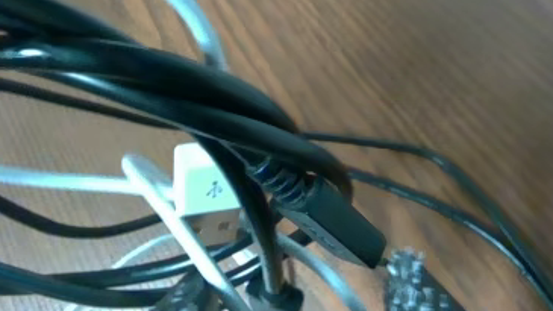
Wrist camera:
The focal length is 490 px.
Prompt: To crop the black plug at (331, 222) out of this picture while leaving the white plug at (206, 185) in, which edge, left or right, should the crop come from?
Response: right

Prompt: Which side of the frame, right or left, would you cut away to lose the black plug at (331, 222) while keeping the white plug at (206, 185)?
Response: right

